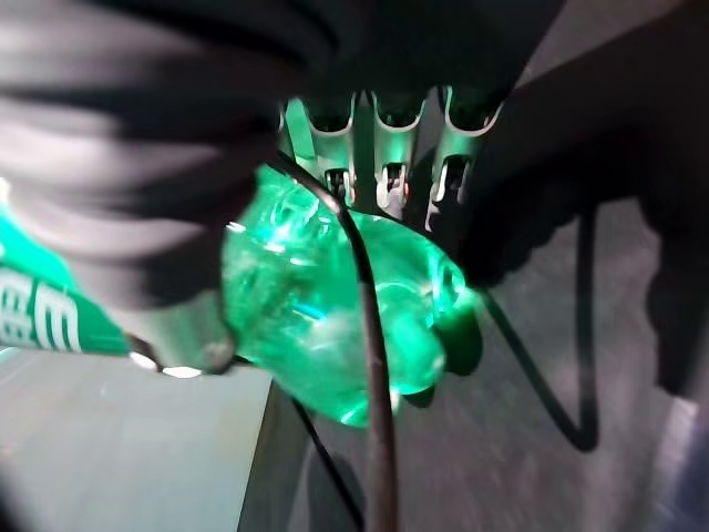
> distance from camera to the surface at <418, 51>? Reply in plain English.
About 62 millimetres.
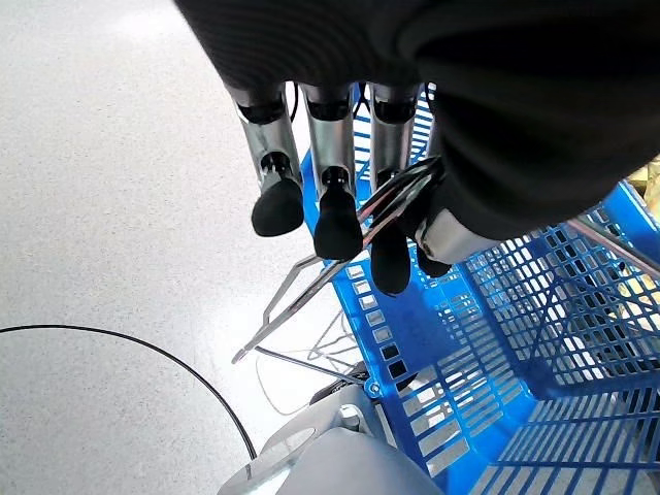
> distance from camera to the surface at <245, 41>? Reply in plain English.
About 67 millimetres.
